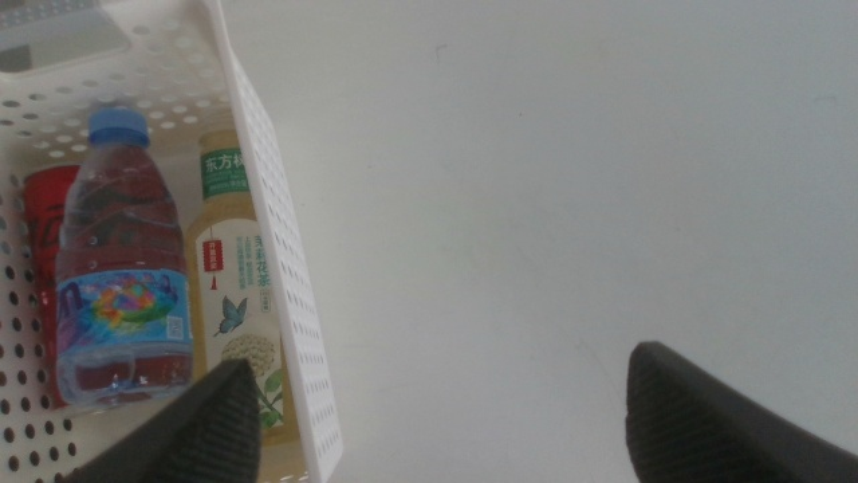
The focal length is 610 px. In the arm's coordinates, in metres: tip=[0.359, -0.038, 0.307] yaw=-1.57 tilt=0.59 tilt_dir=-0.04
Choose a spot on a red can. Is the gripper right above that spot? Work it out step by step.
Red can: pixel (48, 213)
Where the gripper would land: (430, 388)
Offset right in the picture ≈ -0.218 m
Offset up in the picture ≈ 0.103 m
Picture right, in the arm's axes = (cos(yaw), sin(yaw)) = (cos(-1.57), sin(-1.57)) = (0.001, -1.000)
Picture up, in the arm's axes = (-sin(yaw), cos(yaw)) = (1.000, 0.001)
Move = offset right × picture right + offset up × picture up = -0.218 × (0.001, -1.000) + 0.103 × (1.000, 0.001) = (0.103, 0.218) m
Goal = tip + move = (0.359, -0.038) + (0.103, 0.218) = (0.462, 0.180) m
Length of the move = √(0.103² + 0.218²) = 0.241 m
Lined up (within 0.02 m)? 0.241 ≥ 0.02, so no
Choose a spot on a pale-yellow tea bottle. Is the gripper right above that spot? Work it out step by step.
Pale-yellow tea bottle: pixel (241, 295)
Where the gripper would land: (430, 388)
Offset right in the picture ≈ -0.099 m
Offset up in the picture ≈ 0.050 m
Picture right, in the arm's axes = (cos(yaw), sin(yaw)) = (cos(-1.57), sin(-1.57)) = (0.001, -1.000)
Picture up, in the arm's axes = (-sin(yaw), cos(yaw)) = (1.000, 0.001)
Move = offset right × picture right + offset up × picture up = -0.099 × (0.001, -1.000) + 0.050 × (1.000, 0.001) = (0.050, 0.099) m
Goal = tip + move = (0.359, -0.038) + (0.050, 0.099) = (0.409, 0.061) m
Length of the move = √(0.050² + 0.099²) = 0.111 m
Lined up (within 0.02 m)? 0.111 ≥ 0.02, so no
